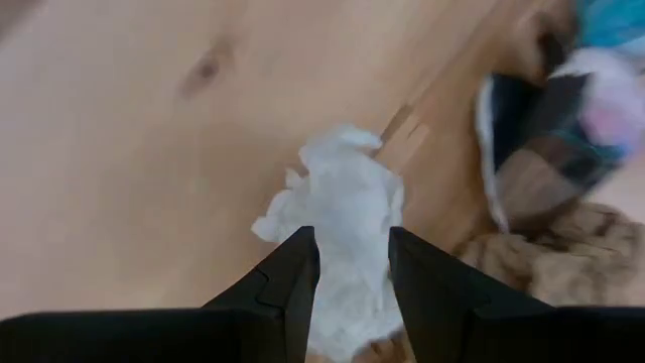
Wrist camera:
Operator: From the camera, how far is the point at <77, 174>?
Robot: 110 millimeters
Operator: So how far away from us is the point at <595, 152> in this picture?
Robot: 128 millimeters
Operator: Depth of the point at <191, 179> from the viewer?
Robot: 119 millimeters
Operator: Answer this for the image: the point at <103, 249> closer to the camera than the point at <407, 259>?
Robot: No
Operator: Depth estimate for the point at <574, 64>, please.
Robot: 139 millimeters
